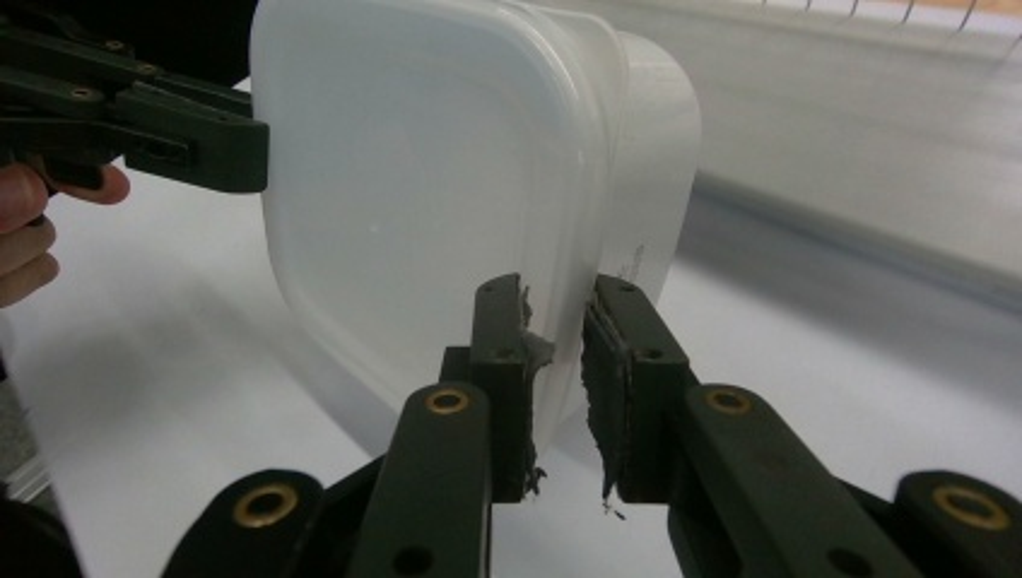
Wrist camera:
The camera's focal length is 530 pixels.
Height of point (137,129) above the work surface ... 4.6 inches
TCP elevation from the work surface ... 3.9 inches
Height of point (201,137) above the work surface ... 4.4 inches
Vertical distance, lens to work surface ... 7.6 inches
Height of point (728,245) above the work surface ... 0.0 inches
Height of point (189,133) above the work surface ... 4.5 inches
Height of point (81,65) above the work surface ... 5.1 inches
